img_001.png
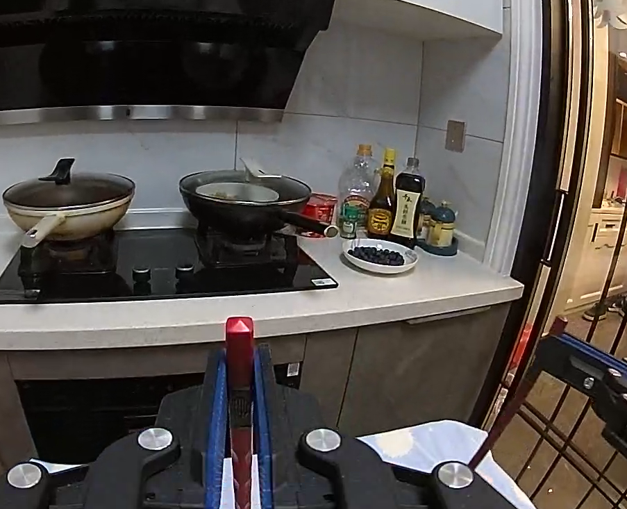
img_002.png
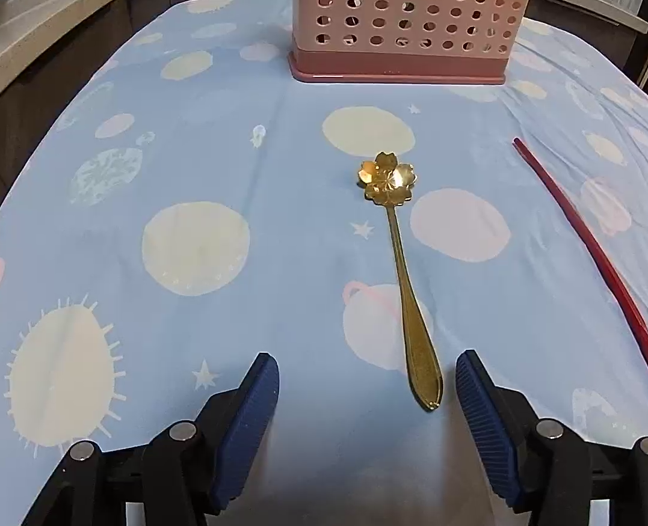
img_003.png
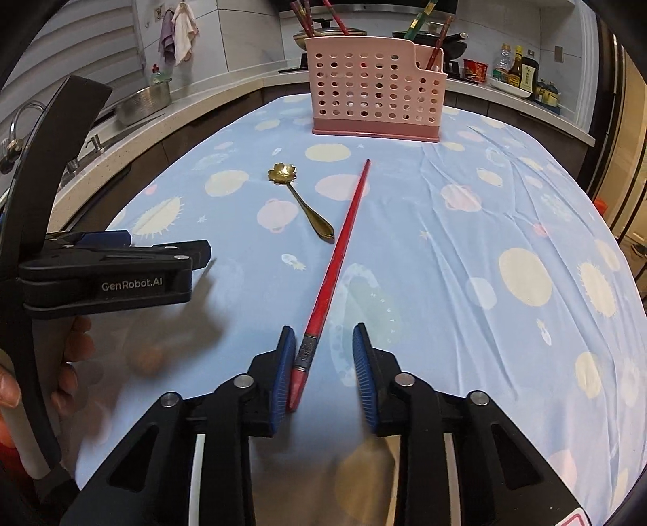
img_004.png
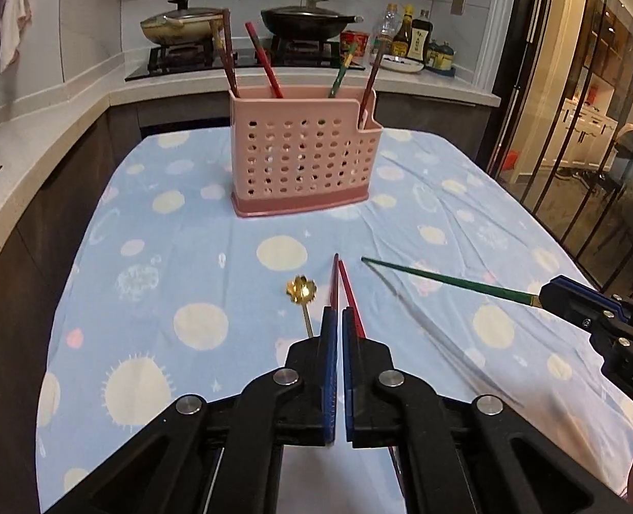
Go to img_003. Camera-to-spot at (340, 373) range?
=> 11.4 cm from the camera.
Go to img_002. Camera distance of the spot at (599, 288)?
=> About 14.4 cm.
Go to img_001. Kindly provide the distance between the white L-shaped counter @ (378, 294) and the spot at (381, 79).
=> Around 79.6 cm, point to point.
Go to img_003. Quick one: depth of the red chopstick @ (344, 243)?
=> The red chopstick @ (344, 243) sits about 16.9 cm away.
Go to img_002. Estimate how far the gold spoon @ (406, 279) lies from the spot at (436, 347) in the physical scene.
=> Best guess: 3.1 cm.
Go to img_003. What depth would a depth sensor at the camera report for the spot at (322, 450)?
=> The camera is 9.0 cm from the spot at (322, 450).
